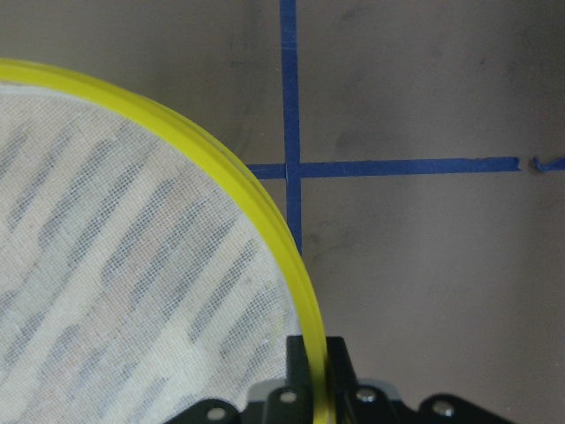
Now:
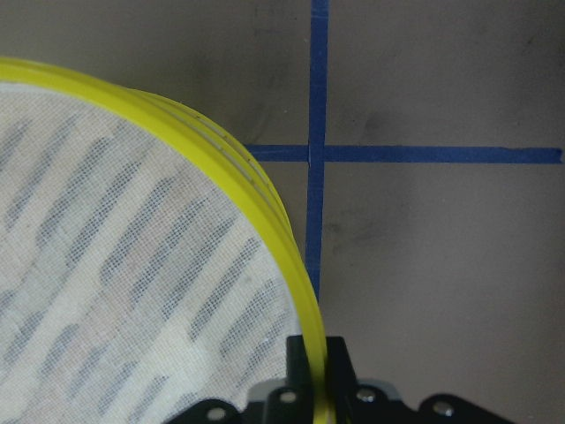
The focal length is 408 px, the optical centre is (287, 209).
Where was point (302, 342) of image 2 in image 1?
on the gripper
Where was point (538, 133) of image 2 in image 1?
[495, 144]
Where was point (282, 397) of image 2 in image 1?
on the gripper
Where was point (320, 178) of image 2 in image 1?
[297, 193]
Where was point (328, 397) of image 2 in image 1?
on the gripper
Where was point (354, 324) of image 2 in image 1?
[336, 327]
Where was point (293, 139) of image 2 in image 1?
[271, 158]
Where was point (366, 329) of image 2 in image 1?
[348, 332]
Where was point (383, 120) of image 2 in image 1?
[352, 138]
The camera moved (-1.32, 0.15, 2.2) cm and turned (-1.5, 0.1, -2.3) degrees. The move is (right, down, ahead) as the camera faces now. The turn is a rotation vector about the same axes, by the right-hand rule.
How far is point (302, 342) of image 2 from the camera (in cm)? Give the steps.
In image 1: it moves with the camera, so can't triangulate
Depth by eye ≈ 15.3 cm
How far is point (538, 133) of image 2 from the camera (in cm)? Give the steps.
In image 1: (495, 144)
Lens distortion: small
Without the rotation = (495, 144) rotated by (1.5, -0.1, 2.3) degrees = (498, 141)
Parallax in x = 498 - 538 = -40 px
Pixels from centre = 498 - 287 = 211 px
Depth = (focal length · move right - pixels from centre · move ahead) / parallax = (408 · (-1.32) - 211 · 2.2) / (-40) = (-538.56 - 464.2) / (-40) = -1002.76 / (-40) = 25.1 cm
